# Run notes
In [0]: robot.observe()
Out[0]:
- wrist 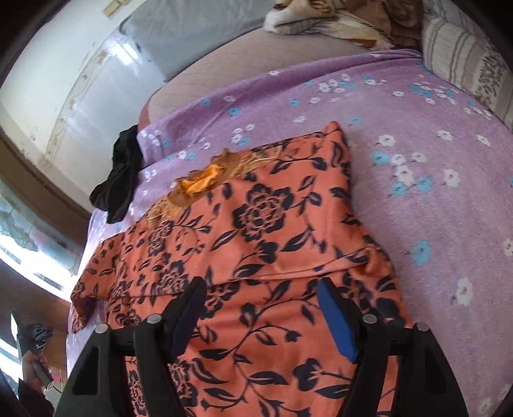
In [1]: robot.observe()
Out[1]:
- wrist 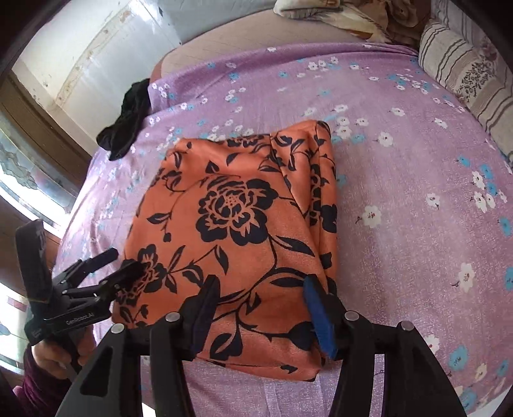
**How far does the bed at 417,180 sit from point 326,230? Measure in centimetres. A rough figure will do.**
~13 cm.

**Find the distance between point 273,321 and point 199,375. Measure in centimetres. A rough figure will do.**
~11 cm.

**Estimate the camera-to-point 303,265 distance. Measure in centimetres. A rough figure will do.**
~12 cm.

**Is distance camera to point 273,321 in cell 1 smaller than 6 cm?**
No.

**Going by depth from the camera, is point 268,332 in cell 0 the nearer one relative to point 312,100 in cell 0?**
Yes.

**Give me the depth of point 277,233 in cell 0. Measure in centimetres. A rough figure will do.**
~20 cm.

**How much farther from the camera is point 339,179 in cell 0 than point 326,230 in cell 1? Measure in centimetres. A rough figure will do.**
3 cm.

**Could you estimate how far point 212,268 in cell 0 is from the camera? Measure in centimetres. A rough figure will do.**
~21 cm.

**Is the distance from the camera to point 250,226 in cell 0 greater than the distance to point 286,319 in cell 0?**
Yes.

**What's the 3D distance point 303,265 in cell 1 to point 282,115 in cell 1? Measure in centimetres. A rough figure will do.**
~27 cm.

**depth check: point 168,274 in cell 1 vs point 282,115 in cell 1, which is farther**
Point 282,115 in cell 1.

